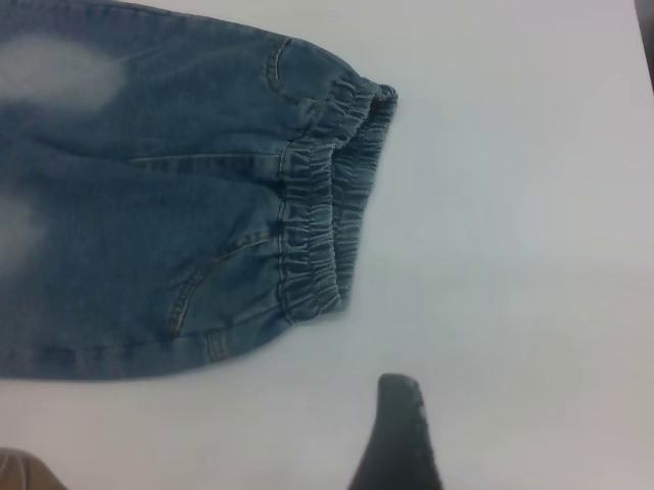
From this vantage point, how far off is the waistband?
51.8 cm.
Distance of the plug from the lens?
I can't tell, because I don't see any plug.
